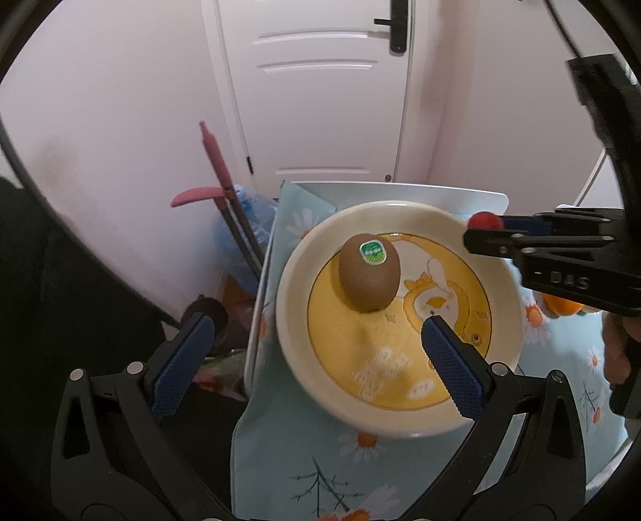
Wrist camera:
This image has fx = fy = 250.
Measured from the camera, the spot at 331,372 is 6.2 inches away.
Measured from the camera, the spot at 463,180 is 32.7 inches away.
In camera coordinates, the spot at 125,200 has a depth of 18.5 inches.
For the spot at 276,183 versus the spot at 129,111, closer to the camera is the spot at 129,111.
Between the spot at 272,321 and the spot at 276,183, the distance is 48.7 inches.
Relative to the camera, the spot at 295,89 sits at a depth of 34.9 inches.
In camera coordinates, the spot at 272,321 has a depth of 6.2 inches.
